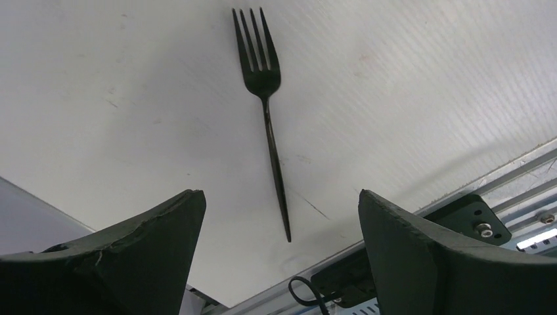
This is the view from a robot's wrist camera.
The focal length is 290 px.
Looking at this photo, what's the depth of the black fork at (271, 141)?
231 mm.
From the camera, how far is the spot at (186, 209)?
124 mm.
When you look at this photo, can you tell me which of the two, the spot at (8, 228) or the spot at (244, 18), is positioned farther away from the camera that took it?
The spot at (8, 228).
